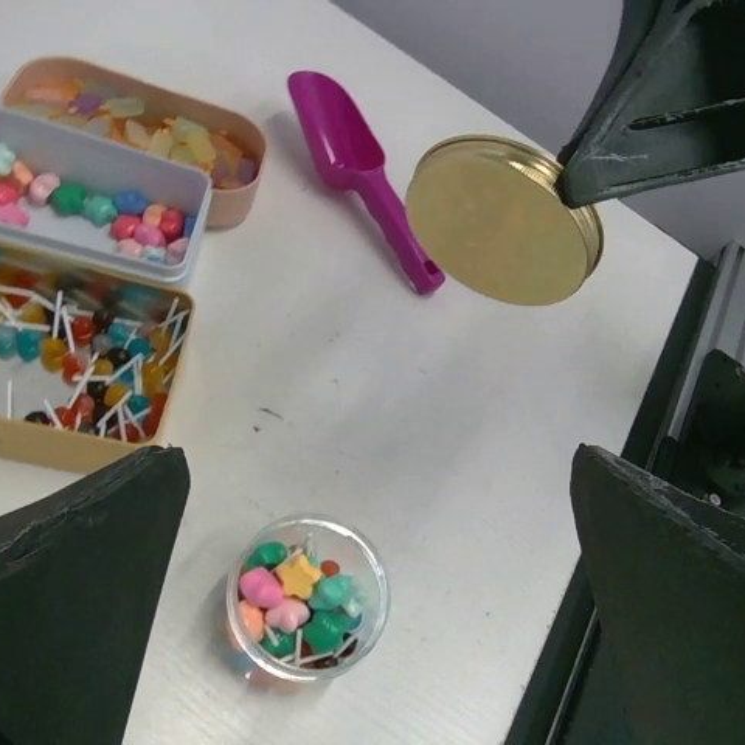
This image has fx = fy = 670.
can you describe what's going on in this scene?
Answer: a dark gripper is holding a round gold lid over a white table. on the table there's a purple scoop, a clear container of colorful pieces, and three bins on the left filled with more small colorful pieces. some of the pieces look like tiny lollipops with white sticks.
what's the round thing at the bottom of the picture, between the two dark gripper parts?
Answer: it's a clear container filled with colorful candy-like pieces.
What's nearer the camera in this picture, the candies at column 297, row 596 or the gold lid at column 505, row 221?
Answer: gold lid
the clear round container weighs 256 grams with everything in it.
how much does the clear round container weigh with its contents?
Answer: it weighs 256 grams with everything in it.
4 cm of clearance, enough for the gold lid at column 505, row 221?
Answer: no
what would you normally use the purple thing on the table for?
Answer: scooping up small or loose items
